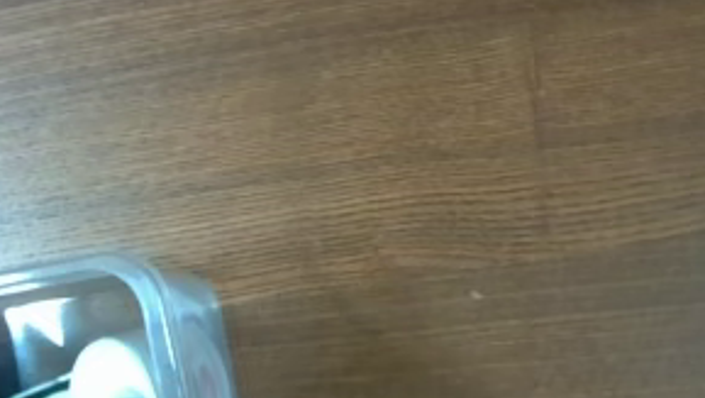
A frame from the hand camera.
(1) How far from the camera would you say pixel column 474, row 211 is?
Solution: About 34.8 cm
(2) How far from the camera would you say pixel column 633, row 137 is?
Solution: About 34.1 cm
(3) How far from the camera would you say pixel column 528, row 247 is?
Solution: About 34.4 cm
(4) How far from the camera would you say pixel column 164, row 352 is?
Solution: About 25.8 cm
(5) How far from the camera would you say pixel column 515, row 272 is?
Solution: About 34.4 cm
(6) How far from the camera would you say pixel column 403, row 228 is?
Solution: About 35.1 cm
